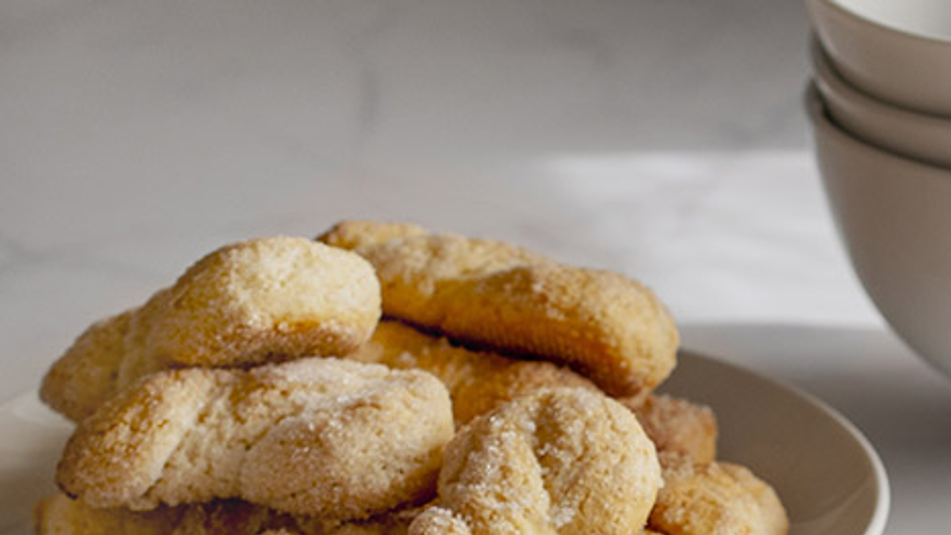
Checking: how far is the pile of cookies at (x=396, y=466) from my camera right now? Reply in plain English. I'd estimate 574 millimetres.
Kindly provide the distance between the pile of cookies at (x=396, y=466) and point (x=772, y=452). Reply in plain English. About 121 millimetres, straight-line.
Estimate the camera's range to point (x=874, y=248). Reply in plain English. Looks like 677 millimetres.
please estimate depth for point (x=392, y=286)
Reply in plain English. That's 628 millimetres.
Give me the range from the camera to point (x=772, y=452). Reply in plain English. It's roughly 669 millimetres from the lens.
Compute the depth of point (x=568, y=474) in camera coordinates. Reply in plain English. About 568 millimetres.
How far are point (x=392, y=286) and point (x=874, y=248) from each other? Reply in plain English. 119 millimetres or so.
